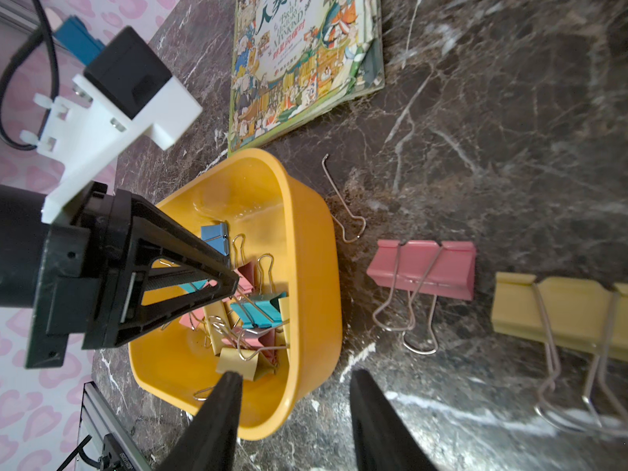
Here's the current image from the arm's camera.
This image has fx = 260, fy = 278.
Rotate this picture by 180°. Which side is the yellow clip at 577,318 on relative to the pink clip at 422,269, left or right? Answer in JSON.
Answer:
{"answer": "left"}
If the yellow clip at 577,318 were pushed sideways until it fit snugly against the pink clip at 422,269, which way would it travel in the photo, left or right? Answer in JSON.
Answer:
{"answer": "left"}
